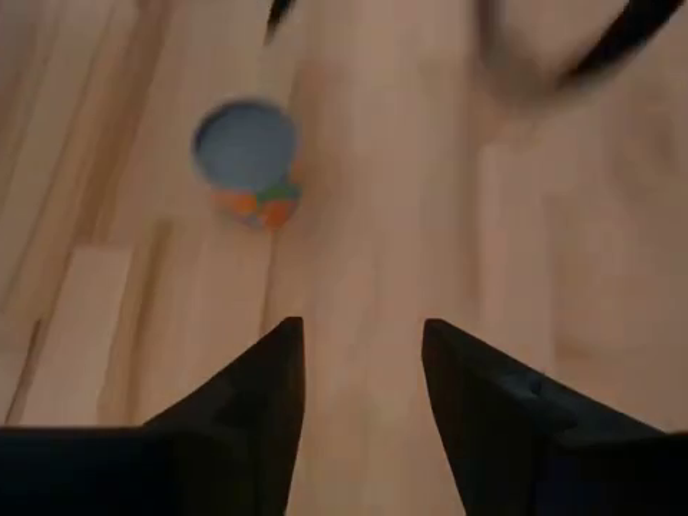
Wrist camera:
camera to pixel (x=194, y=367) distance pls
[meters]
About 0.290 meters.
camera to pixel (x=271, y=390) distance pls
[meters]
About 0.068 meters.
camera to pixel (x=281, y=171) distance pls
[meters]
About 0.267 meters.
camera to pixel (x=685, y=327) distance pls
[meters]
About 0.312 meters.
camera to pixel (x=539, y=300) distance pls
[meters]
About 0.314 meters.
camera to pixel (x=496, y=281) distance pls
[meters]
About 0.317 meters.
